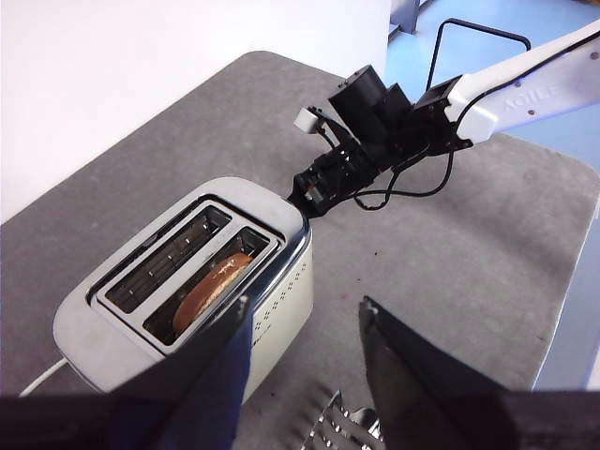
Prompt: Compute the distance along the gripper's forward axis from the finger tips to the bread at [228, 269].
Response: The forward offset of the bread at [228, 269] from the gripper's fingertips along the approach axis is 10 inches.

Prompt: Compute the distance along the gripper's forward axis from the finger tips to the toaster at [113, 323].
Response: The forward offset of the toaster at [113, 323] from the gripper's fingertips along the approach axis is 8 inches.

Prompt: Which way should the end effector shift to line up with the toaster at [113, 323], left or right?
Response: Relative to the end effector, the toaster at [113, 323] falls on the left.

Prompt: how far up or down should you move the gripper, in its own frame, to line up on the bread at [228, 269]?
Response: The gripper's vertical error to the bread at [228, 269], expressed in its own frame, is 5 inches down.

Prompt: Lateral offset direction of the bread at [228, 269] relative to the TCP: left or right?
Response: To line up with the bread at [228, 269], the gripper must shift left.

